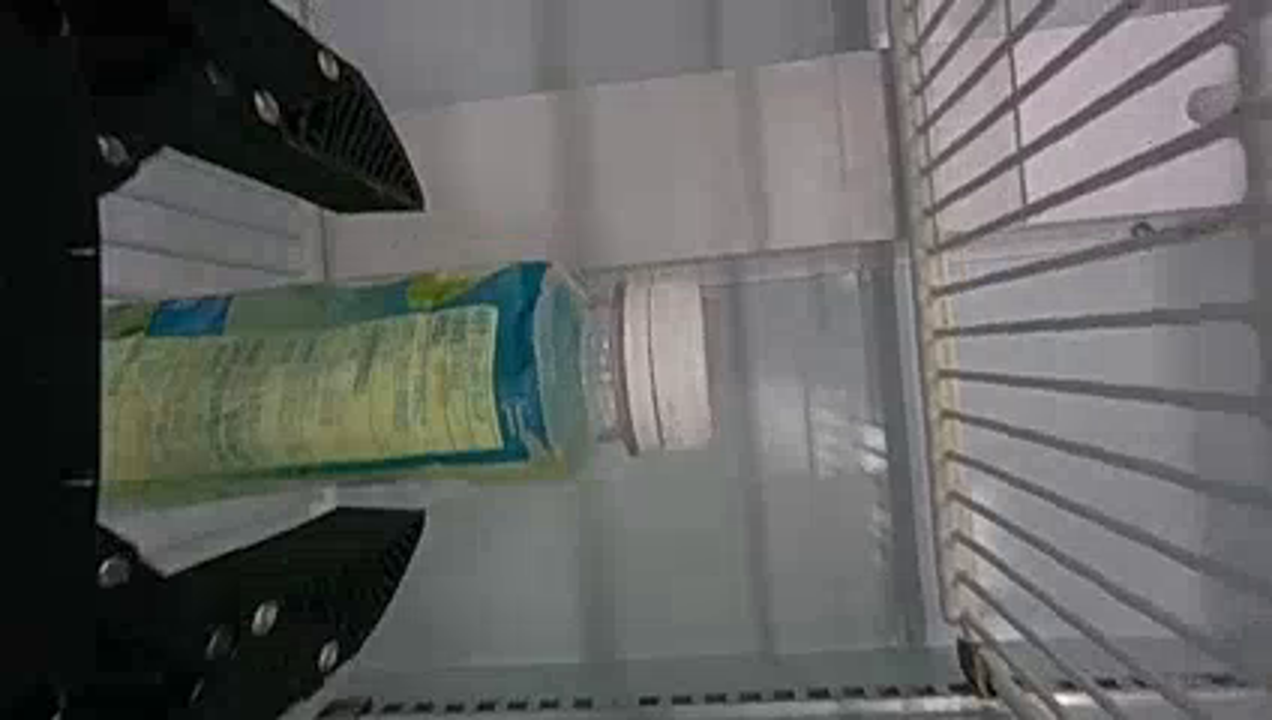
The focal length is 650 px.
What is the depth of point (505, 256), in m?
0.300
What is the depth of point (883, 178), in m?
0.283
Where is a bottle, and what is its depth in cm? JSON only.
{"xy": [436, 373], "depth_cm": 13.5}
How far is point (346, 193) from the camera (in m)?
0.164
